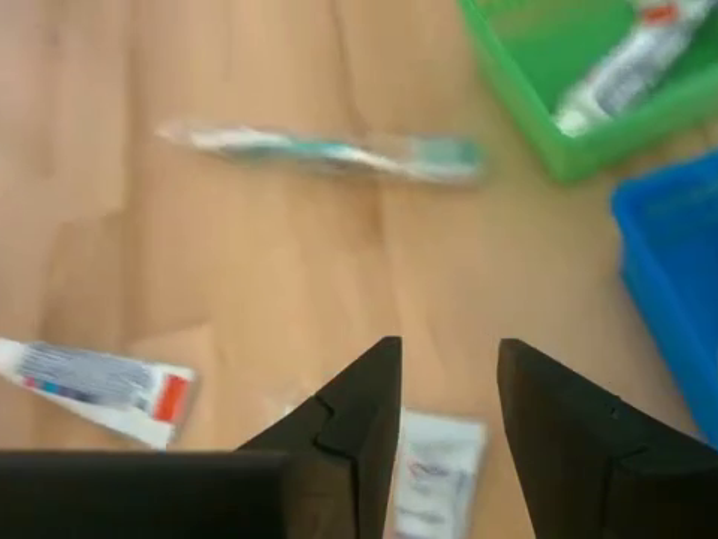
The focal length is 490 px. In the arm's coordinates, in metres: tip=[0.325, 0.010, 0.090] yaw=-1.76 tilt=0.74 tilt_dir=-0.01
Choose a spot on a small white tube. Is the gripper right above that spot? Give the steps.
Small white tube: at (434, 455)
Spot straight below the gripper: (477, 403)
Gap right in the image ≈ -0.016 m
Gap up in the image ≈ -0.020 m
Image right, in the arm's axes = (cos(yaw), sin(yaw)) = (cos(-1.76), sin(-1.76)) = (-0.188, -0.982)
Image up, in the arm's axes = (-sin(yaw), cos(yaw)) = (0.982, -0.188)
Move = gap right · image right + gap up · image up = -0.016 · (-0.188, -0.982) + (-0.020) · (0.982, -0.188) = (-0.017, 0.019) m
Target = tip + move = (0.325, 0.010) + (-0.017, 0.019) = (0.308, 0.029) m
Length of the move = √((-0.017)² + 0.019²) = 0.025 m
Lined up (within 0.02 m)? 0.025 ≥ 0.02, so no
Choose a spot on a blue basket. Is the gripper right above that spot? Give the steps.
Blue basket: at (696, 264)
Spot straight below the gripper: (477, 403)
Gap right in the image ≈ 0.096 m
Gap up in the image ≈ 0.057 m
Image right, in the arm's axes = (cos(yaw), sin(yaw)) = (cos(-1.76), sin(-1.76)) = (-0.188, -0.982)
Image up, in the arm's axes = (-sin(yaw), cos(yaw)) = (0.982, -0.188)
Move = gap right · image right + gap up · image up = 0.096 · (-0.188, -0.982) + 0.057 · (0.982, -0.188) = (0.038, -0.105) m
Target = tip + move = (0.325, 0.010) + (0.038, -0.105) = (0.363, -0.095) m
Length of the move = √(0.038² + (-0.105)²) = 0.112 m
Lined up (within 0.02 m)? 0.112 ≥ 0.02, so no
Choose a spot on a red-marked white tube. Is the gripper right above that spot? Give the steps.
Red-marked white tube: at (86, 381)
Spot straight below the gripper: (477, 403)
Gap right in the image ≈ -0.174 m
Gap up in the image ≈ 0.009 m
Image right, in the arm's axes = (cos(yaw), sin(yaw)) = (cos(-1.76), sin(-1.76)) = (-0.188, -0.982)
Image up, in the arm's axes = (-sin(yaw), cos(yaw)) = (0.982, -0.188)
Move = gap right · image right + gap up · image up = -0.174 · (-0.188, -0.982) + 0.009 · (0.982, -0.188) = (0.042, 0.169) m
Target = tip + move = (0.325, 0.010) + (0.042, 0.169) = (0.367, 0.179) m
Length of the move = √(0.042² + 0.169²) = 0.174 m
Lined up (within 0.02 m)? 0.174 ≥ 0.02, so no
